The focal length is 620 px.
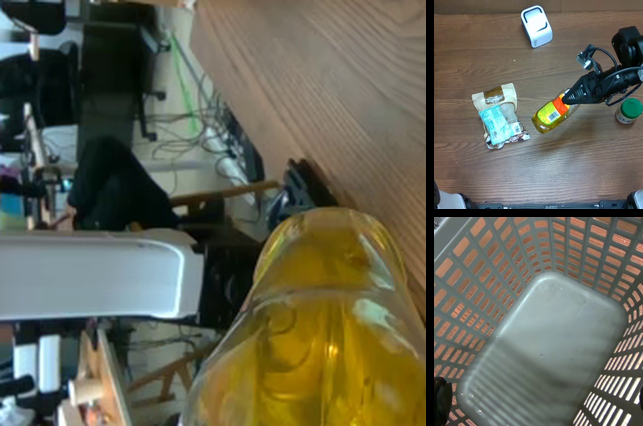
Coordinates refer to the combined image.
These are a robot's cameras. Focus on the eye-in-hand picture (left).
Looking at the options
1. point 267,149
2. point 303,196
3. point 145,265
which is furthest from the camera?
point 267,149

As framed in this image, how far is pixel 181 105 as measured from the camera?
4.72 metres

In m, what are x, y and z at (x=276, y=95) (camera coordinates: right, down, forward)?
(0.076, -0.135, 0.715)

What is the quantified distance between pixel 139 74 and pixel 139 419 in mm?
3525

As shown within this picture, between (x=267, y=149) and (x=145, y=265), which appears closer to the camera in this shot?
(x=145, y=265)

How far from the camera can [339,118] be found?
58.9cm

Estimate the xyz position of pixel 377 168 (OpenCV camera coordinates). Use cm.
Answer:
(14.6, -4.0, 53.2)

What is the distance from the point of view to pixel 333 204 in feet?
1.97

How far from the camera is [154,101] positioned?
16.308 feet

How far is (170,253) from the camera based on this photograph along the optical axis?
18.57 inches

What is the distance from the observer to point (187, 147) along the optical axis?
14.844ft

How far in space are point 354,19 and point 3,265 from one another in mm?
359

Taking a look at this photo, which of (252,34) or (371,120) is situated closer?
(371,120)

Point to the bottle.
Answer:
[328, 400]

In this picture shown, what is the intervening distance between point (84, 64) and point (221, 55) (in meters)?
4.18

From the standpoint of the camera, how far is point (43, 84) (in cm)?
484.0

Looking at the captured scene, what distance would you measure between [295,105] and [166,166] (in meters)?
3.93

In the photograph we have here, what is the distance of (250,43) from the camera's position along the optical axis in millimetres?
785
